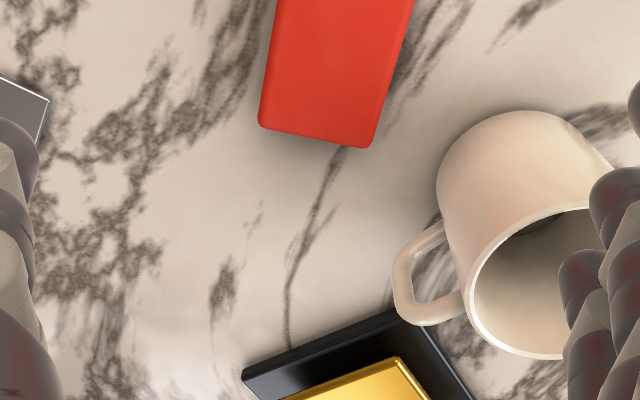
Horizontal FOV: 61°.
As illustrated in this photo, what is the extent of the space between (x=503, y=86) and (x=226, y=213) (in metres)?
0.173

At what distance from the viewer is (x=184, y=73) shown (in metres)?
0.286

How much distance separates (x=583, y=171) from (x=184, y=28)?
0.198 m

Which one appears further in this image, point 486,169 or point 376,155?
point 376,155

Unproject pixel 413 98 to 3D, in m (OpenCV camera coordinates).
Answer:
(0.050, -0.054, 0.291)

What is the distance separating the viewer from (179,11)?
0.269 m

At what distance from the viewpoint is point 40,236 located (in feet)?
1.133

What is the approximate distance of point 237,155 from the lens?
1.021 feet

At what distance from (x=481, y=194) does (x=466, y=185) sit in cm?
1.7

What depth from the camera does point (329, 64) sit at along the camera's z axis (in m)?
0.255

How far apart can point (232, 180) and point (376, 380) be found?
0.163 m

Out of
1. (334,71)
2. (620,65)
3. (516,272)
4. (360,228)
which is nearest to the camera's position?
(334,71)

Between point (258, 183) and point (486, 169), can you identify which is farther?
point (258, 183)

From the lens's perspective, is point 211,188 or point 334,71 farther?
point 211,188

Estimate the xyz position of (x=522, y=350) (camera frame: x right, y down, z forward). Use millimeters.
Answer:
(95, 70, 256)

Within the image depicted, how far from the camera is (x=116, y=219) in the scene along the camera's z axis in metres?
0.337

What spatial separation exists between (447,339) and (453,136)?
6.26 inches

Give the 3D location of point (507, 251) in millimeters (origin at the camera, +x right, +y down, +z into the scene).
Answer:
(110, 30, 320)

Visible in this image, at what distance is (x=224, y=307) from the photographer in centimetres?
37.5

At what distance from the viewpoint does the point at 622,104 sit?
0.951 ft

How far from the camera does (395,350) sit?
37.7 centimetres

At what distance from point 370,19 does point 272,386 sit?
10.74 inches

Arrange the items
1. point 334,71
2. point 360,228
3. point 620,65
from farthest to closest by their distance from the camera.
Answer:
point 360,228 → point 620,65 → point 334,71
